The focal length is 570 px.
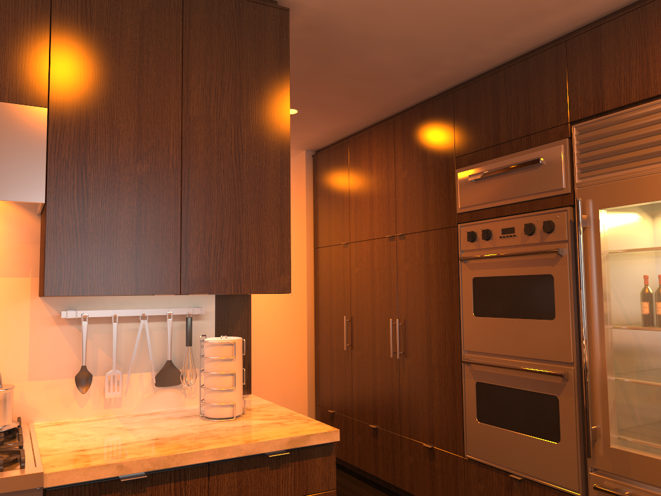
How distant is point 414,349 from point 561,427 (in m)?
1.14

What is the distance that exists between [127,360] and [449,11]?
6.54ft

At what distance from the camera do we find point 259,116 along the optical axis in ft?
7.45

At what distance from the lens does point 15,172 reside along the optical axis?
1.83 m

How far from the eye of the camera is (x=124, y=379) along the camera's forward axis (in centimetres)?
224

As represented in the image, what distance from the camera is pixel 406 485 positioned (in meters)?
3.65

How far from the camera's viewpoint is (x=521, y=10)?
8.20 feet

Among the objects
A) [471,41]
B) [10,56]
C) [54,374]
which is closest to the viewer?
[10,56]

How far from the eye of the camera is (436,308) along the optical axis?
136 inches

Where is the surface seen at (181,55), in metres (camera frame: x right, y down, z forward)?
(-0.56, -0.72, 2.13)

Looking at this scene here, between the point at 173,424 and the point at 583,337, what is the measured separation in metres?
1.73

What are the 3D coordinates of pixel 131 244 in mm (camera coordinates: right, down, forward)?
(-694, -12, 1996)

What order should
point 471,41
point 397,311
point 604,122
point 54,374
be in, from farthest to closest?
point 397,311 > point 471,41 > point 604,122 > point 54,374

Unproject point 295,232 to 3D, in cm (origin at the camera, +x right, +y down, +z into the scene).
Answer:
(-30, -13, 503)

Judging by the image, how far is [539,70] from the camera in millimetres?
2817

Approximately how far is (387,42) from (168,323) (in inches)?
66.3

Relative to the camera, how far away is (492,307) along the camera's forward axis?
9.98 ft

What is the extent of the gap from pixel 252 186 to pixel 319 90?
143 centimetres

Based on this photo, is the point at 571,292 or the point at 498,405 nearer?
the point at 571,292

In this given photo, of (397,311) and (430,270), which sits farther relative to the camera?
(397,311)

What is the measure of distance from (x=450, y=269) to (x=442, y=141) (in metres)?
0.77

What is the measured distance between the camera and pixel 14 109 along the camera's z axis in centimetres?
184

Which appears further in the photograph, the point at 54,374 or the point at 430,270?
the point at 430,270
